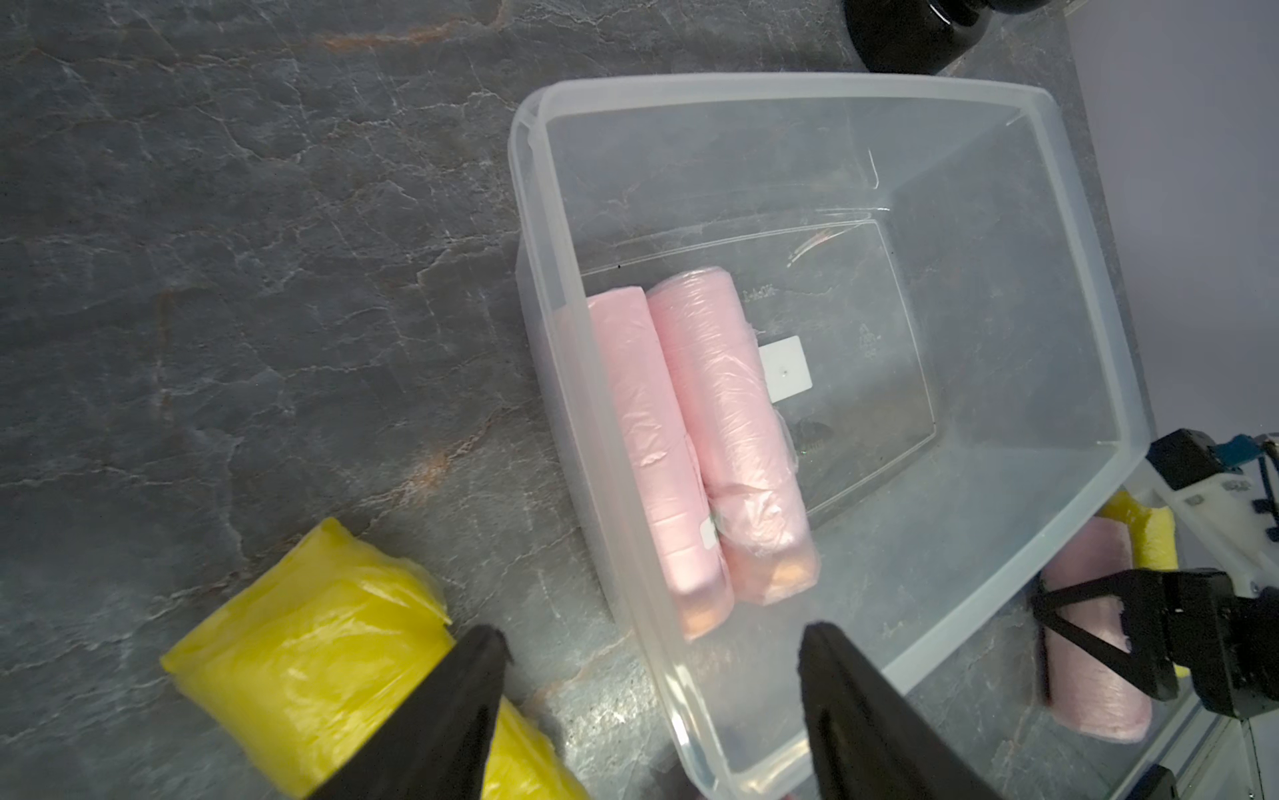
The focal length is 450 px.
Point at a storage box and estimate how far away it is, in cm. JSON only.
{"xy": [886, 204], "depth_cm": 30.9}
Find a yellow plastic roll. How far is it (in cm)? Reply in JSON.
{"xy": [313, 654], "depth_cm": 12.2}
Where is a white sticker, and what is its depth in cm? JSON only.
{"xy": [788, 379], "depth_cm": 26.2}
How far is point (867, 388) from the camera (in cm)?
28.9
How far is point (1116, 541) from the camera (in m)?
0.292
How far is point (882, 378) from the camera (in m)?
0.296
